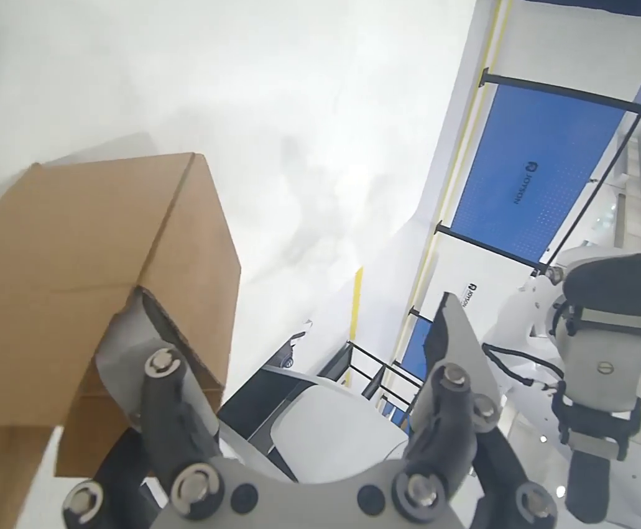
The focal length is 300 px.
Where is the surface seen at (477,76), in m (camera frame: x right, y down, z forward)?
(1.260, -1.515, 2.468)

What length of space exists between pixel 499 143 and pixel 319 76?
3.091 metres

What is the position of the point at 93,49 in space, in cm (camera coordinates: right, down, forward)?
(-10.5, -10.0, 13.3)

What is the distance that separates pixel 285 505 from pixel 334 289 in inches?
17.99

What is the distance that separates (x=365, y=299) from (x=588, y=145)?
2119 millimetres

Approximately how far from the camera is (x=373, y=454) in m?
0.451

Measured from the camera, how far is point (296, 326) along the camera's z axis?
1.482 ft

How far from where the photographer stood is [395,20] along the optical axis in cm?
31.4

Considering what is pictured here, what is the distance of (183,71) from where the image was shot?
0.565 feet

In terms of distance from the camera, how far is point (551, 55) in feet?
7.190

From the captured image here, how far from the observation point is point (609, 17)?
1.860 m

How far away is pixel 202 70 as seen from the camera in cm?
18.1

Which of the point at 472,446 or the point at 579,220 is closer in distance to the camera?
the point at 472,446

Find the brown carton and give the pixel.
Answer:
(55, 248)

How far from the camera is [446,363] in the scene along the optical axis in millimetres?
87

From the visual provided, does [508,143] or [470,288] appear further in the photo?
[470,288]

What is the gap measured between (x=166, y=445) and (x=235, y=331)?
0.893 ft

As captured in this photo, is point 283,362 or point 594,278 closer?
point 594,278
